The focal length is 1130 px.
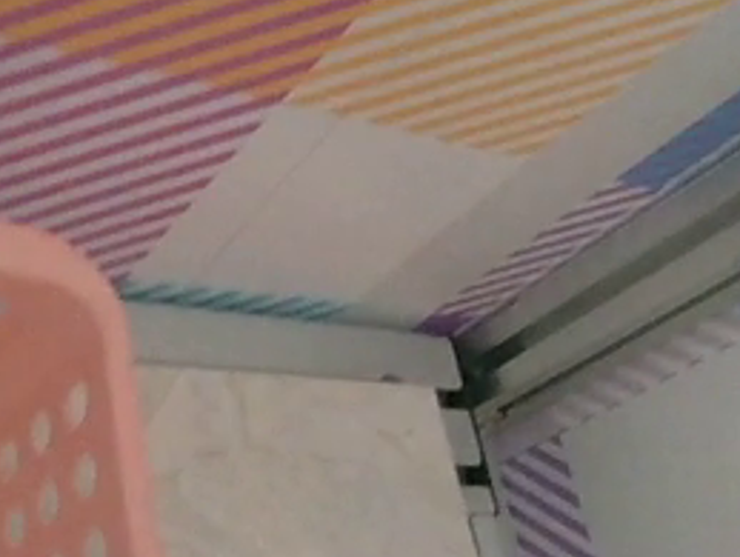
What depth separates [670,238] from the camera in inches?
14.72

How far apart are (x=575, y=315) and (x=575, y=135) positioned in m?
0.092

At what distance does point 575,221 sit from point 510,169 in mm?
49

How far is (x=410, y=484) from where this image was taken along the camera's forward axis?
0.357 m

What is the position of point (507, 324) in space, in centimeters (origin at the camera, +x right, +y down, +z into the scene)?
(5.0, 1.8, 42.3)

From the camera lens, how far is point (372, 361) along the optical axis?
392 millimetres

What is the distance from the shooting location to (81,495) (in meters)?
0.203

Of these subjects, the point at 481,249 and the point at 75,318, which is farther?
the point at 481,249

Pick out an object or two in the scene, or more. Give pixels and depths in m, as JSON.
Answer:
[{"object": "pink basket", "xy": [35, 492], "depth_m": 0.214}]

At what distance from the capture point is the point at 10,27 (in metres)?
0.236

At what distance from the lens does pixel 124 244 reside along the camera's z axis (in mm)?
320

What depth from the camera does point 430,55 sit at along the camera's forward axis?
0.282m

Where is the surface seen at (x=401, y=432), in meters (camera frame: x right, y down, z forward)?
(0.010, 0.051, 0.367)

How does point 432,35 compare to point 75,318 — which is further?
point 432,35

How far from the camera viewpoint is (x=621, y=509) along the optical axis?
41.3 cm

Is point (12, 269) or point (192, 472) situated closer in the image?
point (12, 269)

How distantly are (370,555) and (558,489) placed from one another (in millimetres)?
123

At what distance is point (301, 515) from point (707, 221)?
15.7 cm
